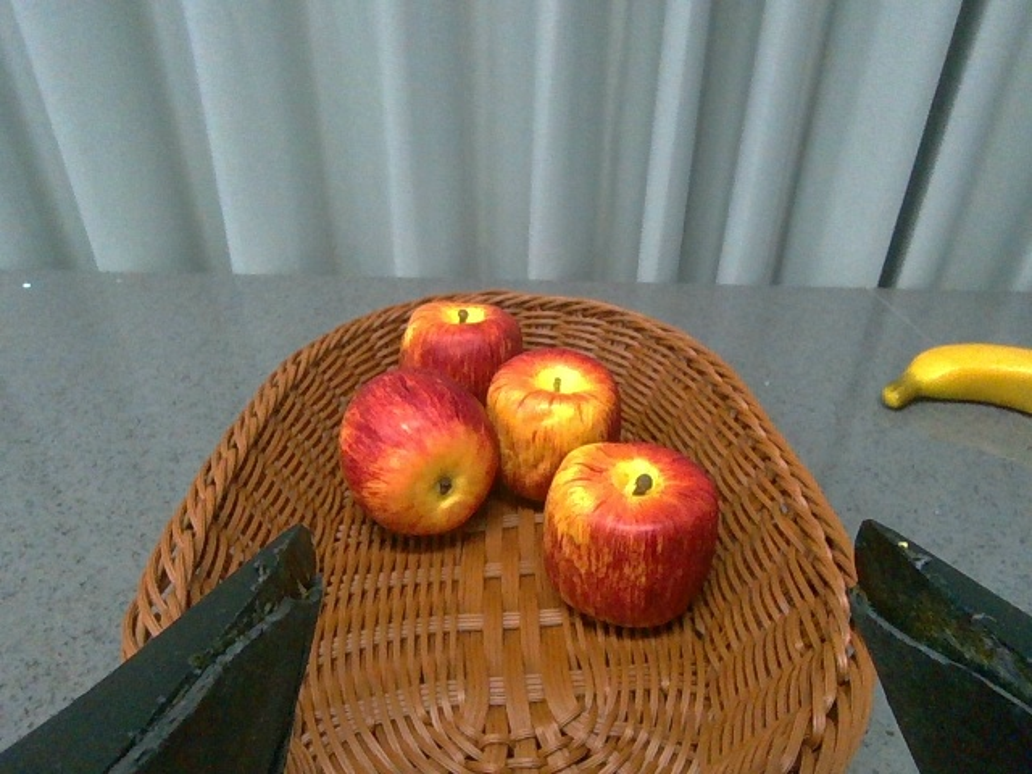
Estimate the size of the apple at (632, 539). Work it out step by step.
True size ≈ 7.2 cm
Opposite edges: (632, 442), (632, 628)
Apparent size = 628 − 442 = 186 px
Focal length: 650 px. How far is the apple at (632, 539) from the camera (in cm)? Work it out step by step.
Distance from the camera = focal length × true size ÷ apparent size = 650 × 7.2 ÷ 186 = 25.2 cm
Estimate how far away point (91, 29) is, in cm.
55.4
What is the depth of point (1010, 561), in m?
0.309
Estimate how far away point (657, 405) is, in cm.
36.3
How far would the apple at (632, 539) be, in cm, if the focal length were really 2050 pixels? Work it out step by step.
Distance from the camera = focal length × true size ÷ apparent size = 2050 × 7.2 ÷ 186 = 79.4 cm
